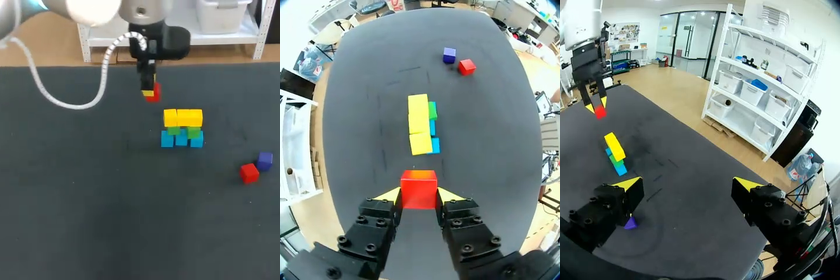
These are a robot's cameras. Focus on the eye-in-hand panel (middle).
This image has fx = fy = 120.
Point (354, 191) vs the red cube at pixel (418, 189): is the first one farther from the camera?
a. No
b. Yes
b. Yes

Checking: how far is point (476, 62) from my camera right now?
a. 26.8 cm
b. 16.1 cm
a. 26.8 cm

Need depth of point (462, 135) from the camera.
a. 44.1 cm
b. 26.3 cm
b. 26.3 cm

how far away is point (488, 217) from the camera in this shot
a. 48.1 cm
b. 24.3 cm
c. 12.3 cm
b. 24.3 cm

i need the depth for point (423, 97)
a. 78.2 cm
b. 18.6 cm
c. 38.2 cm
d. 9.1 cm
b. 18.6 cm

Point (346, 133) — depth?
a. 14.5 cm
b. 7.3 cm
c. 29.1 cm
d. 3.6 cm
c. 29.1 cm

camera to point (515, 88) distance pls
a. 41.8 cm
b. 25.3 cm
b. 25.3 cm

